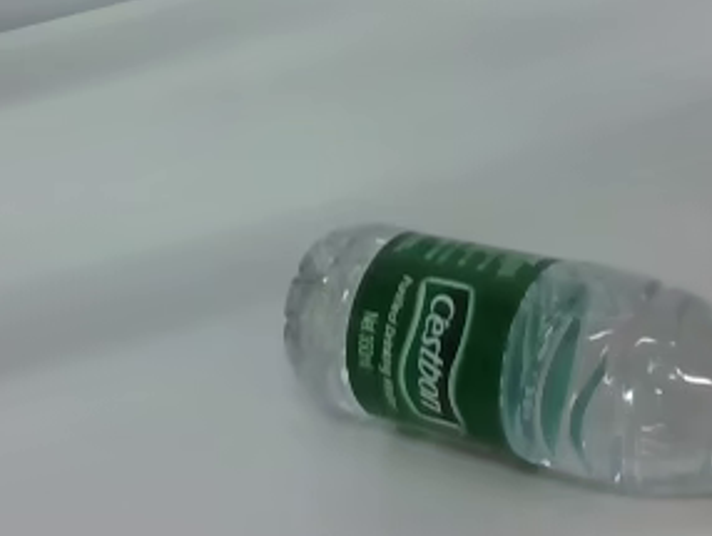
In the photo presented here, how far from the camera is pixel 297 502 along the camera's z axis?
0.463 m

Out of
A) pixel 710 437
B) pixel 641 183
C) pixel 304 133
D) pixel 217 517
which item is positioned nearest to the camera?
pixel 710 437

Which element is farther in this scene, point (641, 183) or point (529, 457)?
point (641, 183)

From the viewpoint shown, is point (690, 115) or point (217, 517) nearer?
point (217, 517)

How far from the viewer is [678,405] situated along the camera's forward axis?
0.406 metres

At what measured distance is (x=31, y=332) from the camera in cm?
57.6

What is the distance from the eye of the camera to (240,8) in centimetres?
84.2

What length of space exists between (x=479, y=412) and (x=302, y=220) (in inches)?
8.07

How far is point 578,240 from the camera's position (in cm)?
56.5

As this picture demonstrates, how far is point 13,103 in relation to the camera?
0.778 m

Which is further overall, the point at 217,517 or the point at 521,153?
the point at 521,153

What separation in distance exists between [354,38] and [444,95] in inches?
3.82

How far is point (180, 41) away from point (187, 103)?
8.4 centimetres

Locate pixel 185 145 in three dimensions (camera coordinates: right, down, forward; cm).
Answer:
(-7.9, -5.7, 69.7)

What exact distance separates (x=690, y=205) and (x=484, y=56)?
184 mm

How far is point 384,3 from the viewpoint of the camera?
2.648ft

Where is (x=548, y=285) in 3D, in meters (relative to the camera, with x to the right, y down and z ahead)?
(0.054, 0.005, 0.426)

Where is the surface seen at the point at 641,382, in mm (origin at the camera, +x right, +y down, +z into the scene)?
(76, 30, 409)

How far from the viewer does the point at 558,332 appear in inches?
16.40

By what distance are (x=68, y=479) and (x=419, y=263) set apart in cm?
14.0

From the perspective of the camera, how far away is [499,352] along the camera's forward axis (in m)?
0.420

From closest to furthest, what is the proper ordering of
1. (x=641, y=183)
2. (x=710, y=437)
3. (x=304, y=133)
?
(x=710, y=437) < (x=641, y=183) < (x=304, y=133)

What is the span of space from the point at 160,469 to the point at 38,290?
0.144 metres
